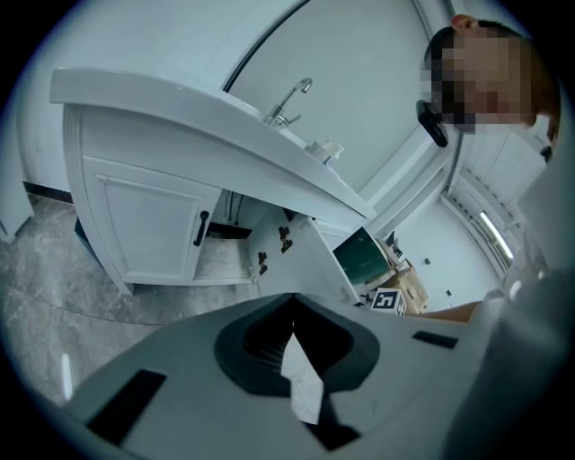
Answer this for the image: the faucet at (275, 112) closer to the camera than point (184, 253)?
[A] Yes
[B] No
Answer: B
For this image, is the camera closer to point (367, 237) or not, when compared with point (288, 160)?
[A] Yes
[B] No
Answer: B
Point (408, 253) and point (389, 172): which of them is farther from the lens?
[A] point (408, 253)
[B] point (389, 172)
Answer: A
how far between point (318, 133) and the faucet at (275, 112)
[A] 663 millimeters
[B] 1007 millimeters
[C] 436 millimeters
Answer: C
